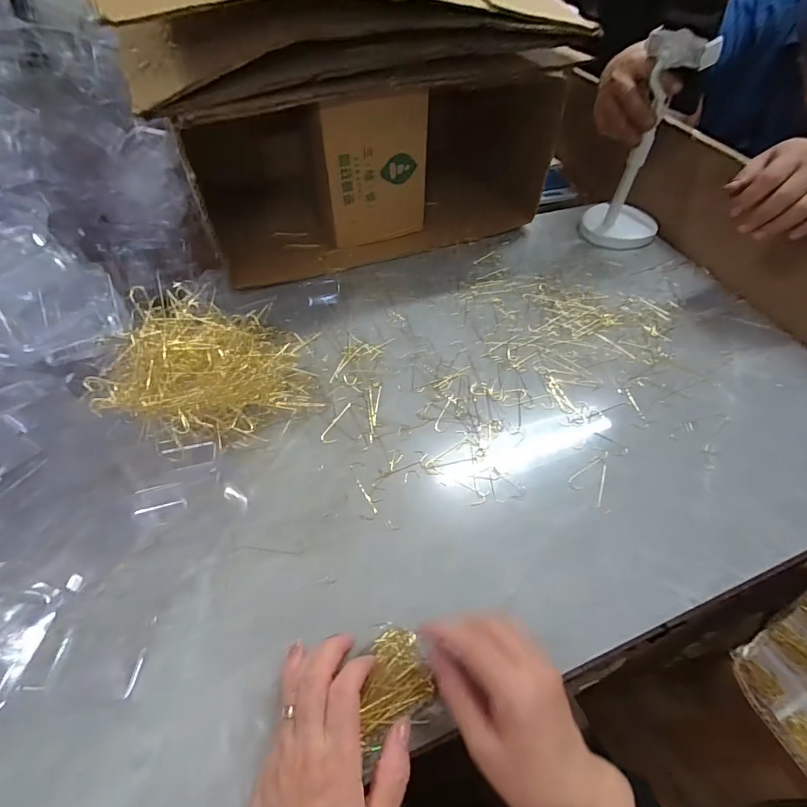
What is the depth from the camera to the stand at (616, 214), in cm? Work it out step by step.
Edges: (689, 29), (608, 248)
Physical size across the view ≈ 34.1 cm
Size in the image = sqrt((689 - 608)^2 + (248 - 29)^2) = 233 px
Focal length ≈ 440 px
Depth = focal length * physical size / size in the image = 440 * 34.1 / 233 = 64.4 cm
